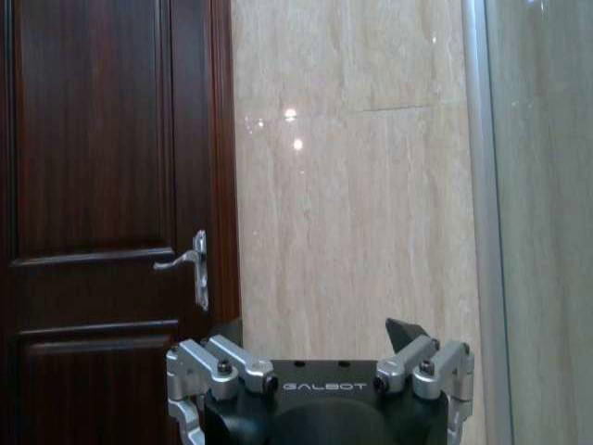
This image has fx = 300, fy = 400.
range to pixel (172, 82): 79.6 centimetres
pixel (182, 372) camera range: 15.4 centimetres
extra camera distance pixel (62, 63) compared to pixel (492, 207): 18.3 centimetres
